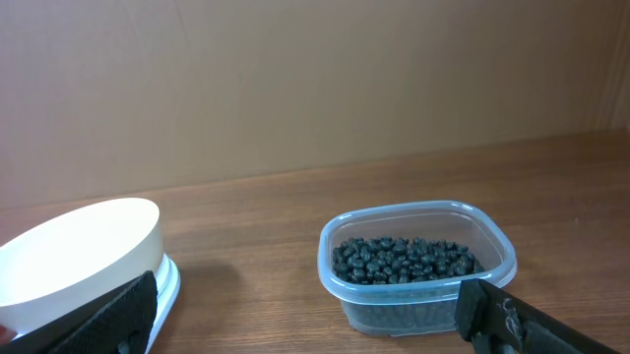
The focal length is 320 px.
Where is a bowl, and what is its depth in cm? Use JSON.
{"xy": [408, 309], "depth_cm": 25.2}
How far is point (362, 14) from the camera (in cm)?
51.6
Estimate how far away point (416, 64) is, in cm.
54.8
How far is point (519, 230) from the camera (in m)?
0.375
